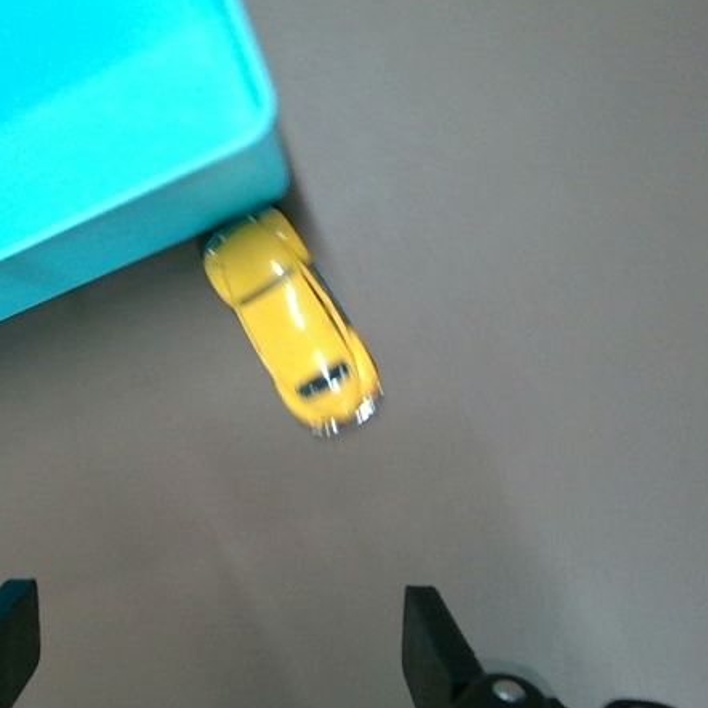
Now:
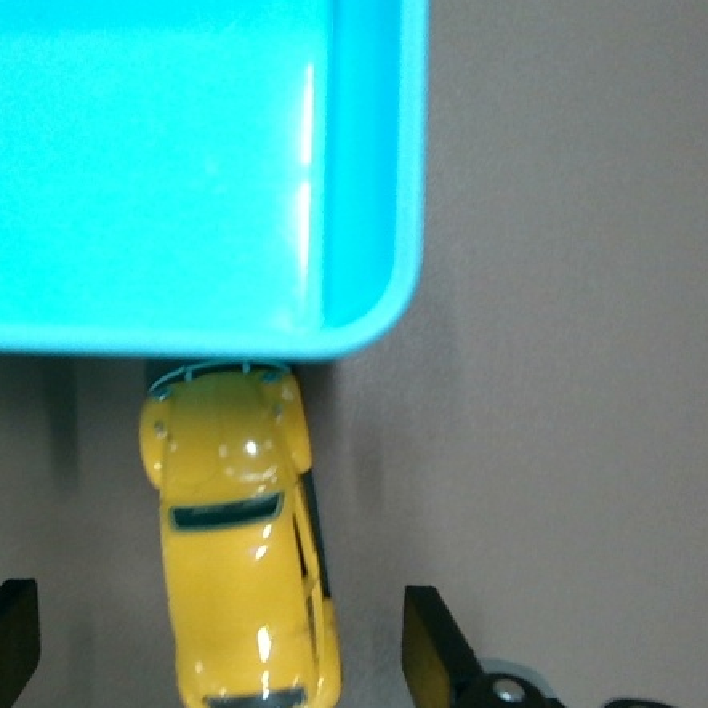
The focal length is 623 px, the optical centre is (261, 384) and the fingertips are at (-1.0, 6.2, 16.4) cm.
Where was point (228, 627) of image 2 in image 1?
[289, 334]
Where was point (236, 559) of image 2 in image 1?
[278, 311]
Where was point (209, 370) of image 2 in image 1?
[232, 229]
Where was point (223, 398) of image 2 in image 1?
[244, 235]
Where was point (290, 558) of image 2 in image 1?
[309, 294]
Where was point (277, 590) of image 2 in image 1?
[308, 308]
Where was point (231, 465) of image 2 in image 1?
[259, 264]
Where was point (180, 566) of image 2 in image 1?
[253, 323]
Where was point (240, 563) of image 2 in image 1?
[281, 312]
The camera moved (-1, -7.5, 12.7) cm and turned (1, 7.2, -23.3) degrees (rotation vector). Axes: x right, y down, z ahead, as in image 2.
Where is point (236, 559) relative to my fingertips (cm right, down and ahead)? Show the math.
Same point in image 1: (278, 311)
Lens distortion: small
With the camera's turn undone = (278, 311) rotated by (-1, -7.2, 23.3) degrees = (227, 319)
Parallax in y = 319 - 559 = -240 px
Pixels from centre = 319 - 384 = -65 px
Depth = (focal length * move down - pixels from centre * move ahead) / parallax = (623 * (-7.5) - (-65) * 12.7) / (-240) = (-4672.5 - (-825.5)) / (-240) = -3847 / (-240) = 16.0 cm
Right of the camera = (x - centre x) * depth / focal length = (236 - 261) * 16.0 / 623 = -0.6 cm
Down from the camera = (y - centre y) * depth / focal length = (559 - 384) * 16.0 / 623 = 4.5 cm
Offset = (right, down, depth) - fingertips = (-0.6, 4.5, 16.0) - (-1.0, 6.2, 16.4) = (0.4, -1.7, -0.4) cm
Between the fingers? maybe
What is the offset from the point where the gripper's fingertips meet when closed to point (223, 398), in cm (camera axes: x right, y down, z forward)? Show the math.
Same point in image 1: (244, 235)
Lens distortion: small
With the camera's turn undone = (244, 235) rotated by (-1, -7.2, 23.3) degrees = (226, 235)
Parallax in y = 235 - 398 = -163 px
Pixels from centre = 235 - 384 = -149 px
Depth = (focal length * move down - pixels from centre * move ahead) / parallax = (623 * (-7.5) - (-149) * 12.7) / (-163) = (-4672.5 - (-1892.3)) / (-163) = -2780.2 / (-163) = 17.1 cm
Right of the camera = (x - centre x) * depth / focal length = (223 - 261) * 17.1 / 623 = -1.0 cm
Down from the camera = (y - centre y) * depth / focal length = (398 - 384) * 17.1 / 623 = 0.4 cm
Offset = (right, down, depth) - fingertips = (-1.0, 0.4, 17.1) - (-1.0, 6.2, 16.4) = (0.0, -5.8, 0.7) cm
Between the fingers? no
